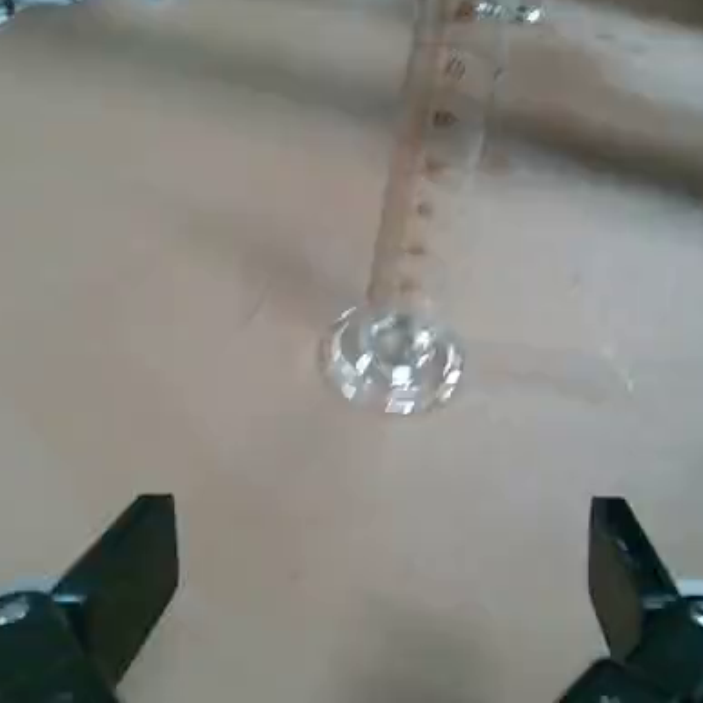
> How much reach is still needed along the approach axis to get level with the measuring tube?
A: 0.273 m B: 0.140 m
B
